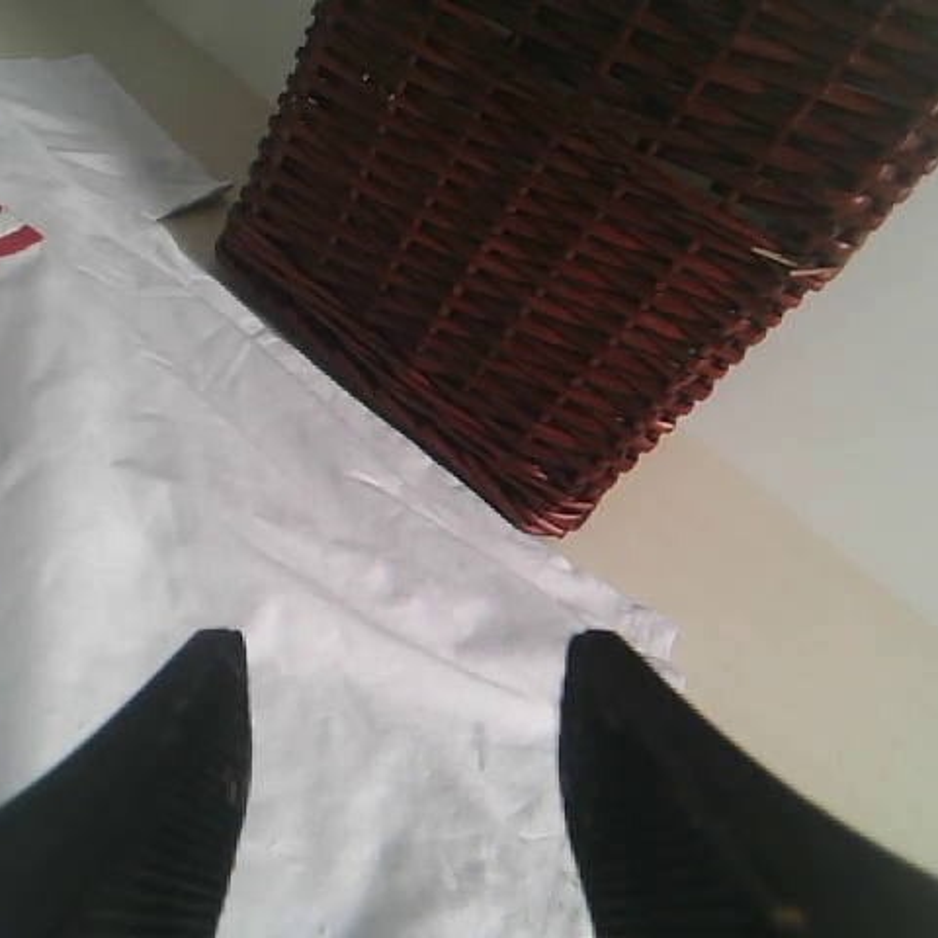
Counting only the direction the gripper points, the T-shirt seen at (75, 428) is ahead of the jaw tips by 0.28 m.
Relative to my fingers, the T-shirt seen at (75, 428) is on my left.
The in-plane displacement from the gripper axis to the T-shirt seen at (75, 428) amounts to 0.13 m to the left and 0.07 m down.
